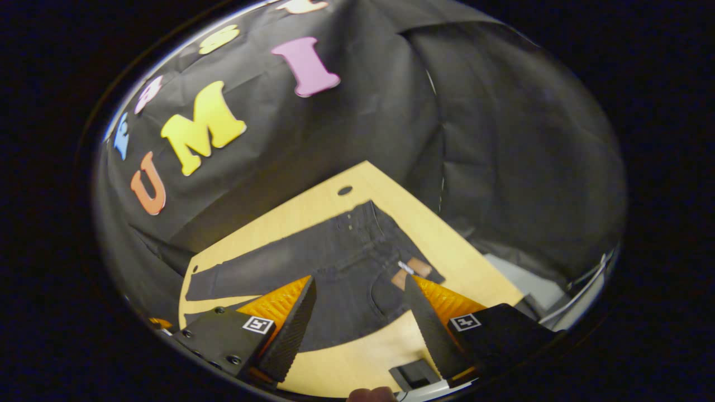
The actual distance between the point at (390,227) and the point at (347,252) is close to 11 centimeters.
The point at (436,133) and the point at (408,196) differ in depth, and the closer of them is the point at (408,196).
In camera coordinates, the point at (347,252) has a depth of 37 centimeters.
